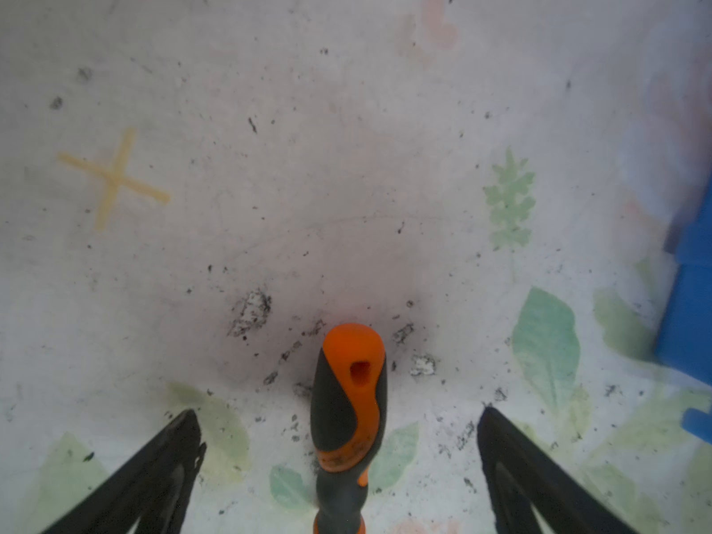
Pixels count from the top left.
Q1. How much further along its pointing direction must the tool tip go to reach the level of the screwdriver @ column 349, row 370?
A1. 0.7 centimetres

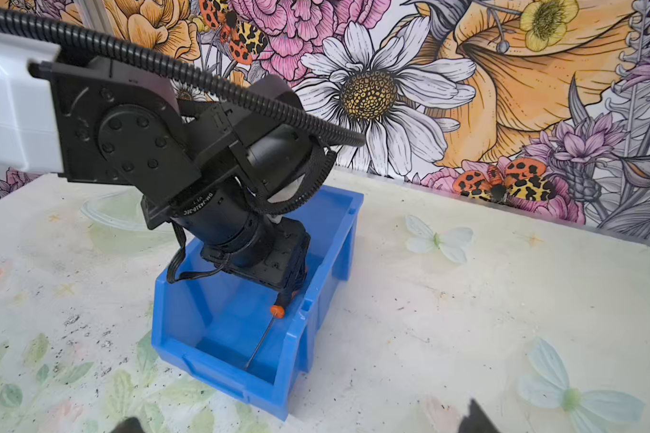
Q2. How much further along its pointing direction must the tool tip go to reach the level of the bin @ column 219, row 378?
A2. 16.4 centimetres

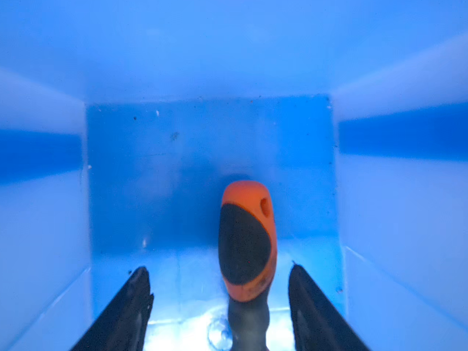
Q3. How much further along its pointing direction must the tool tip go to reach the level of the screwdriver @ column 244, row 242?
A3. 1.1 centimetres

